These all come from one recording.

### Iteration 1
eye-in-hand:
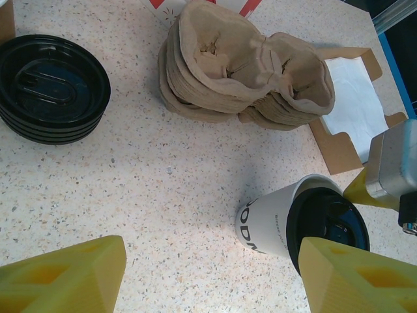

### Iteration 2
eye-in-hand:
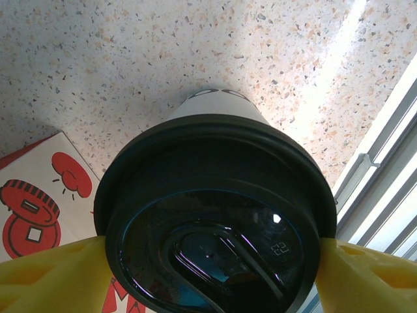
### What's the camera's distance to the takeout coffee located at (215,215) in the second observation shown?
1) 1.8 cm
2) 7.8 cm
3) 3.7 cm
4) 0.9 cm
2) 7.8 cm


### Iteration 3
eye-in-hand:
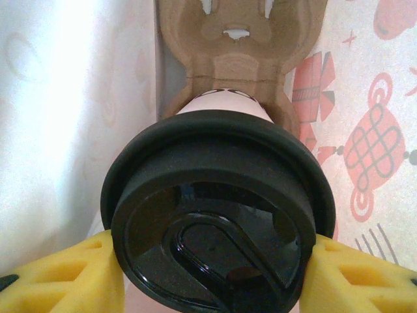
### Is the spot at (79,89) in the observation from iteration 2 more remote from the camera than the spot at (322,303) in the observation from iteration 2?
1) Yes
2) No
1) Yes

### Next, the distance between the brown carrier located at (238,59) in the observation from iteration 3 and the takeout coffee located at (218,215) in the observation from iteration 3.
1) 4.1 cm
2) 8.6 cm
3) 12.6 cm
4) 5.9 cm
3) 12.6 cm

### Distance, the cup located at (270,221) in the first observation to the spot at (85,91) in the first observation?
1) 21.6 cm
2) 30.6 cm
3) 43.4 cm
1) 21.6 cm

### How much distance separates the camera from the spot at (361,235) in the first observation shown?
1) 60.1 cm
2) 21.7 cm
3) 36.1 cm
2) 21.7 cm

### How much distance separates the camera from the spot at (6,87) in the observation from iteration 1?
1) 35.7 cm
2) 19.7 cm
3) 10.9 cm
2) 19.7 cm

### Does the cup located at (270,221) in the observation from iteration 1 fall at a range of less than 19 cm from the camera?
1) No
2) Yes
1) No

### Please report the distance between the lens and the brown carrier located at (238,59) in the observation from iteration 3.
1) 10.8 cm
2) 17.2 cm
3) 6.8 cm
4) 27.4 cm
2) 17.2 cm

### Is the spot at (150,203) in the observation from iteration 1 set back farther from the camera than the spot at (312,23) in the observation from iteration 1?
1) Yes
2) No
2) No

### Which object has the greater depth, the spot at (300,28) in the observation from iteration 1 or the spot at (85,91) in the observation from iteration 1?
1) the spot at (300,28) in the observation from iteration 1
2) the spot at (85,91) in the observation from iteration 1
1) the spot at (300,28) in the observation from iteration 1

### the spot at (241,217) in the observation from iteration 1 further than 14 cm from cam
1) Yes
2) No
1) Yes

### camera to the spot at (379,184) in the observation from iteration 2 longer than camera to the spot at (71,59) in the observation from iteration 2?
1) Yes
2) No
1) Yes

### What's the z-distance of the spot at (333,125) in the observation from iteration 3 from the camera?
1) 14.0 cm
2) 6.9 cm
1) 14.0 cm

